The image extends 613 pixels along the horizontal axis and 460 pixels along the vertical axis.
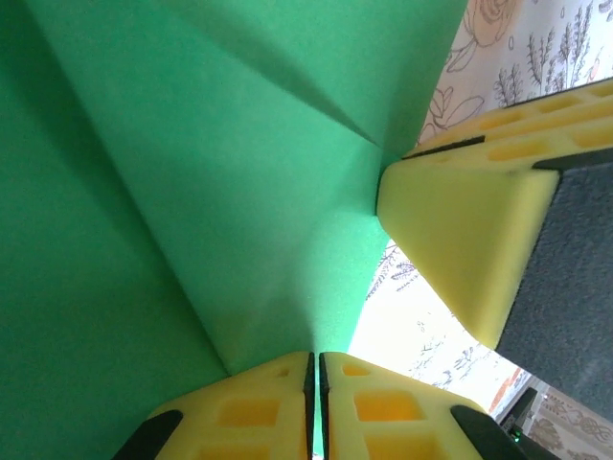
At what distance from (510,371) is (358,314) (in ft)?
0.959

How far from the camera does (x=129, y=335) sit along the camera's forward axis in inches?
2.24

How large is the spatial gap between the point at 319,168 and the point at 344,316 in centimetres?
4.4

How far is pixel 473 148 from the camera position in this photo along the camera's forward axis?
7.6 centimetres

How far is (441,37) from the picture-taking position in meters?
0.084

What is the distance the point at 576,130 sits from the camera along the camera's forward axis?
2.59 inches

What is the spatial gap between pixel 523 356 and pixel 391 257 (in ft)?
0.145

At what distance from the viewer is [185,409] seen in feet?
0.208

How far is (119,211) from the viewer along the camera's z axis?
4.9 centimetres

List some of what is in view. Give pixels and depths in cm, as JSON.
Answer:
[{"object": "sheet", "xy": [192, 172], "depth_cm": 5.4}]

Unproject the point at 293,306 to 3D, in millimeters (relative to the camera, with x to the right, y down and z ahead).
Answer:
(-4, 17, 83)

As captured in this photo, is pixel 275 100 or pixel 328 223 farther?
pixel 328 223

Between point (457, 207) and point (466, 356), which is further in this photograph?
point (466, 356)

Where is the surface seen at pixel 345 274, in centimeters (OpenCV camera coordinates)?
(0.9, 1.1, 9.2)

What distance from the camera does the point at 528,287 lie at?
2.41 inches

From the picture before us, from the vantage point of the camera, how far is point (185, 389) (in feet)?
0.227

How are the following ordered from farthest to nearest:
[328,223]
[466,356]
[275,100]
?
[466,356] → [328,223] → [275,100]
